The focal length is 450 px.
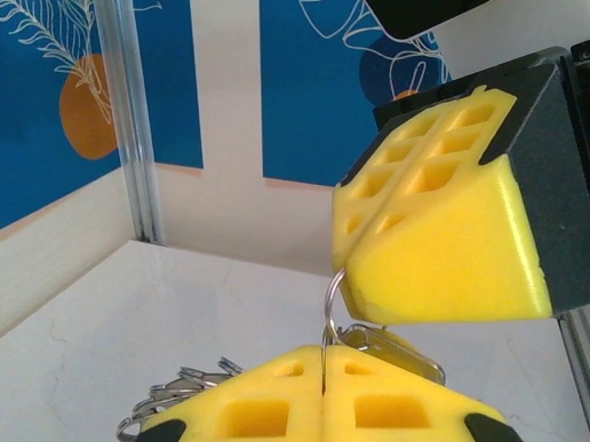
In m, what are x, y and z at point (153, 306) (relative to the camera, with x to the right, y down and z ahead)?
(-0.200, 0.121, 0.655)

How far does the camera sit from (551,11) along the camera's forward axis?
0.401 ft

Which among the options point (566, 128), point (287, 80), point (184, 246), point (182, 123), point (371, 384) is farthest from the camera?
point (184, 246)

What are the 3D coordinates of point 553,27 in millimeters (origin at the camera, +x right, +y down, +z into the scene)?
(76, -57, 125)

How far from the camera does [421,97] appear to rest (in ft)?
0.49

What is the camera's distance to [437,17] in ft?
0.43

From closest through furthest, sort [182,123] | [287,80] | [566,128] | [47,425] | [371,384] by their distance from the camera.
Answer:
1. [371,384]
2. [566,128]
3. [47,425]
4. [287,80]
5. [182,123]

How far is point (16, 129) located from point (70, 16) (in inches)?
7.22

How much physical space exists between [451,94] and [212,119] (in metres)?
0.64

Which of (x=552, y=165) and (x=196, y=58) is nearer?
(x=552, y=165)

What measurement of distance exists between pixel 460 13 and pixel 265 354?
1.653 ft

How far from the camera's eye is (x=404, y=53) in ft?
1.95

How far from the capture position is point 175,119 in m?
0.76

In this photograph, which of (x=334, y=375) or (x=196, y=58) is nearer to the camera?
(x=334, y=375)

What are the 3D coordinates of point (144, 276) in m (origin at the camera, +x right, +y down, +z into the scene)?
(-0.235, 0.087, 0.720)

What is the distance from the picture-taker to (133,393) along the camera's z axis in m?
0.52

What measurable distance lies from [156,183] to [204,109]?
181 mm

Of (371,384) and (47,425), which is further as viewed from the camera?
(47,425)

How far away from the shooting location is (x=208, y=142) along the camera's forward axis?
758 millimetres

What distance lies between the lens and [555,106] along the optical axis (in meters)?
0.10

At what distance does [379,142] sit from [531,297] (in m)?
0.06

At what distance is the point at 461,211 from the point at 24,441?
0.54 metres

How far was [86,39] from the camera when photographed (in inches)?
26.47
